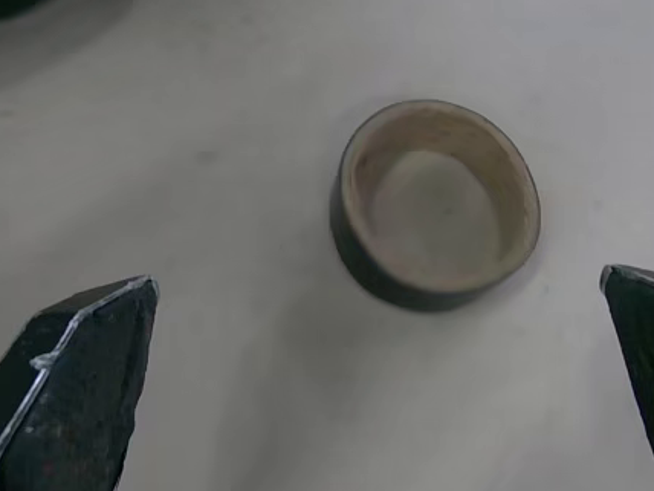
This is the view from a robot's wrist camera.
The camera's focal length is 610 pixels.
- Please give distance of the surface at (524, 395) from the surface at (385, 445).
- around 0.034 metres
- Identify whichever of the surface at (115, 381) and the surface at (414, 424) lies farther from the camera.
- the surface at (414, 424)
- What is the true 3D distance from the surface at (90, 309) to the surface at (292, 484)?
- around 0.071 metres
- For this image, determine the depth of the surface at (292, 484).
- around 0.130 metres
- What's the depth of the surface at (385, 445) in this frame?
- around 0.136 metres
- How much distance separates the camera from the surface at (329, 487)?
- around 0.131 metres
